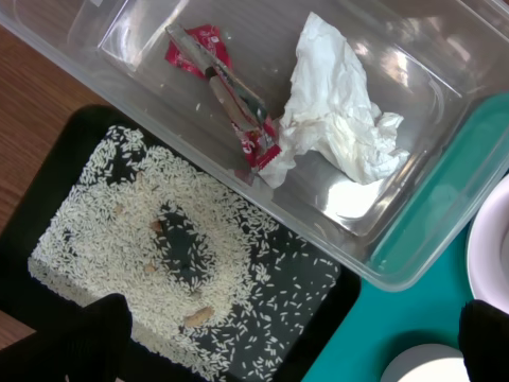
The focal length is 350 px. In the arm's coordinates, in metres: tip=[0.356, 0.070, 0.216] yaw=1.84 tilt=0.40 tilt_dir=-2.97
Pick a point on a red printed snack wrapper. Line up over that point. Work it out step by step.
Red printed snack wrapper: at (261, 148)
Where the gripper would land: (286, 215)
Offset right in the picture ≈ -0.020 m
Offset up in the picture ≈ 0.058 m
Picture right, in the arm's axes = (cos(yaw), sin(yaw)) = (cos(1.84), sin(1.84)) = (-0.266, 0.964)
Picture up, in the arm's axes = (-sin(yaw), cos(yaw)) = (-0.964, -0.266)
Move = offset right · picture right + offset up · picture up = -0.020 · (-0.266, 0.964) + 0.058 · (-0.964, -0.266) = (-0.051, -0.035) m
Goal = tip + move = (0.356, 0.070) + (-0.051, -0.035) = (0.305, 0.035) m
Length of the move = √((-0.051)² + (-0.035)²) = 0.062 m
Already lined up (within 0.02 m)? 0.062 ≥ 0.02, so no
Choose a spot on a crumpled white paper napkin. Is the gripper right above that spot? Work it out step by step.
Crumpled white paper napkin: at (338, 117)
Where the gripper would land: (286, 215)
Offset right in the picture ≈ 0.039 m
Offset up in the picture ≈ 0.082 m
Picture right, in the arm's axes = (cos(yaw), sin(yaw)) = (cos(1.84), sin(1.84)) = (-0.266, 0.964)
Picture up, in the arm's axes = (-sin(yaw), cos(yaw)) = (-0.964, -0.266)
Move = offset right · picture right + offset up · picture up = 0.039 · (-0.266, 0.964) + 0.082 · (-0.964, -0.266) = (-0.089, 0.016) m
Goal = tip + move = (0.356, 0.070) + (-0.089, 0.016) = (0.267, 0.086) m
Length of the move = √((-0.089)² + 0.016²) = 0.090 m
Lined up (within 0.02 m)? 0.090 ≥ 0.02, so no
